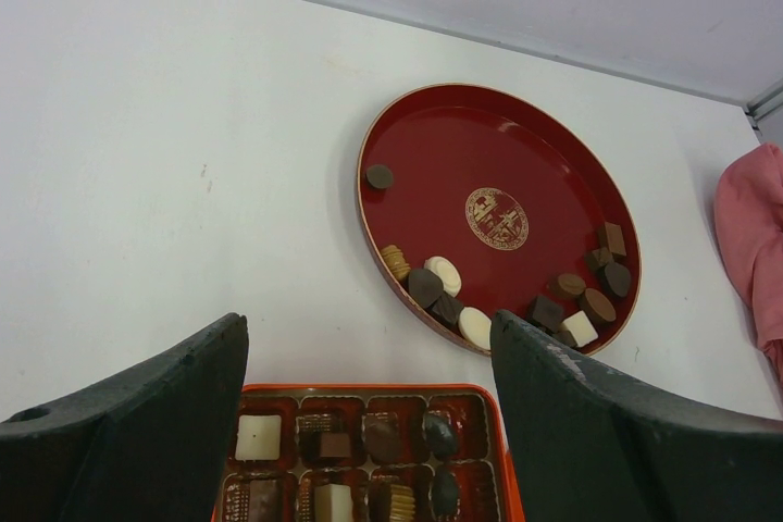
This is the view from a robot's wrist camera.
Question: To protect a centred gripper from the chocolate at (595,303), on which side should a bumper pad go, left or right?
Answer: Right

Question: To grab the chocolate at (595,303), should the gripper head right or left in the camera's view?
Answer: Right

